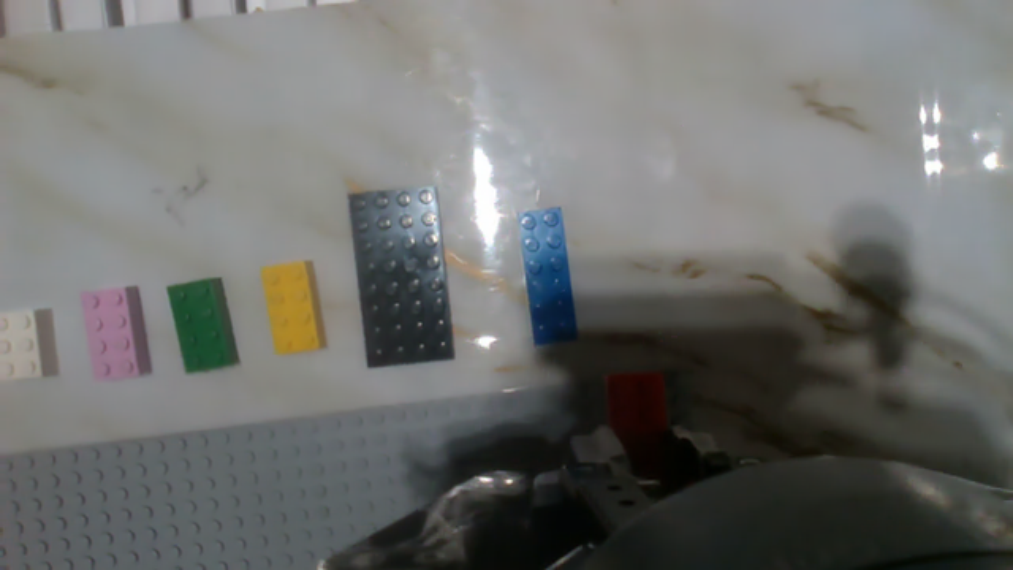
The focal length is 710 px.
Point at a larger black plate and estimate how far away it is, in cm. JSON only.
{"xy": [402, 277], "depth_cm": 26.1}
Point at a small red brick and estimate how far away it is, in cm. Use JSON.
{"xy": [637, 402], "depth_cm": 21.2}
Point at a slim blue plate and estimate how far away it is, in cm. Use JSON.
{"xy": [548, 273], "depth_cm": 25.9}
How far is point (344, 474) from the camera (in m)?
0.265
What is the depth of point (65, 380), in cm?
26.2
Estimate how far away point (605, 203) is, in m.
0.262
